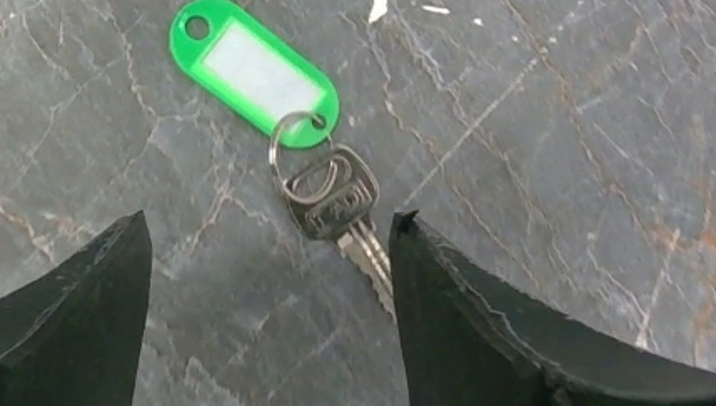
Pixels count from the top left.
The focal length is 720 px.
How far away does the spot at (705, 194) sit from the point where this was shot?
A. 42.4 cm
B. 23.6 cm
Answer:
B
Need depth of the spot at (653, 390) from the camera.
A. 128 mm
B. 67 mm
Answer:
B
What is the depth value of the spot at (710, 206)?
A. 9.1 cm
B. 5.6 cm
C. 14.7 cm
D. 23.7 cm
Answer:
D
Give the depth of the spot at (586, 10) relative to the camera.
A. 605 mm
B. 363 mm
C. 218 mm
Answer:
C
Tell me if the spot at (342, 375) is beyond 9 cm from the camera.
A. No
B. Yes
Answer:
B
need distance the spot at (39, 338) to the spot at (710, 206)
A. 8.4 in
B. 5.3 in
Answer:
A
